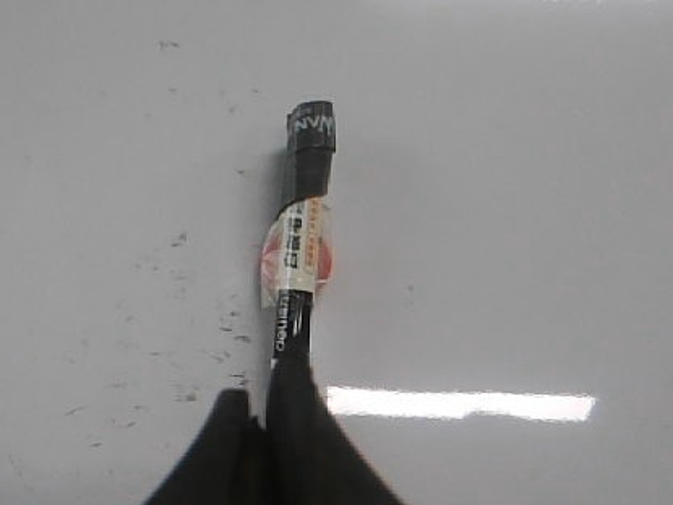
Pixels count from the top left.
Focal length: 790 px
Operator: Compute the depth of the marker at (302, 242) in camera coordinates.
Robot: 31.8 centimetres
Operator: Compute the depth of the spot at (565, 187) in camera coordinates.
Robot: 36.0 centimetres
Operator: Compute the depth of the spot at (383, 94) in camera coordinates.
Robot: 36.3 centimetres
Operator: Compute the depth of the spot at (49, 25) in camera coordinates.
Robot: 35.7 centimetres
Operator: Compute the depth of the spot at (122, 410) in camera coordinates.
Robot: 32.2 centimetres
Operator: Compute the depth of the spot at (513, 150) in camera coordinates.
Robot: 36.2 centimetres
